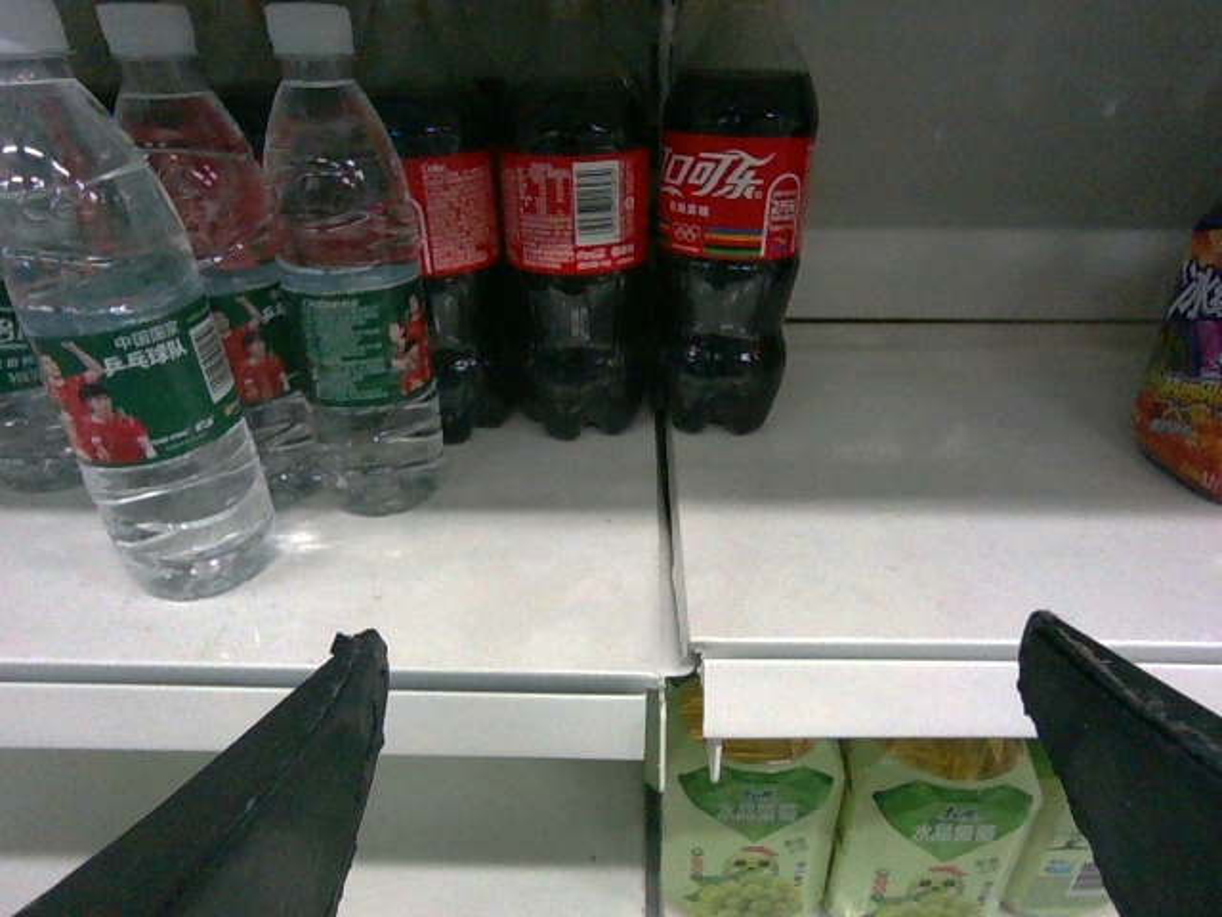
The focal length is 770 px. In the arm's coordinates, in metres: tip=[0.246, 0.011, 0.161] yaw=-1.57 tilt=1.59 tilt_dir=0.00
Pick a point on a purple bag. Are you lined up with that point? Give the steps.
Purple bag: pixel (1188, 365)
Going straight down, the gripper lands: below the picture
Gap right in the picture ≈ 0.268 m
Gap up in the picture ≈ 0.286 m
Picture right, in the arm's axes = (cos(yaw), sin(yaw)) = (cos(-1.57), sin(-1.57)) = (0.001, -1.000)
Picture up, in the arm's axes = (-sin(yaw), cos(yaw)) = (1.000, 0.001)
Move = gap right · picture right + gap up · picture up = 0.268 · (0.001, -1.000) + 0.286 · (1.000, 0.001) = (0.286, -0.268) m
New position = tip + move = (0.246, 0.011) + (0.286, -0.268) = (0.532, -0.257) m
Distance to move = √(0.286² + (-0.268)²) = 0.392 m
Lined up (within 0.02 m)? 0.392 ≥ 0.02, so no
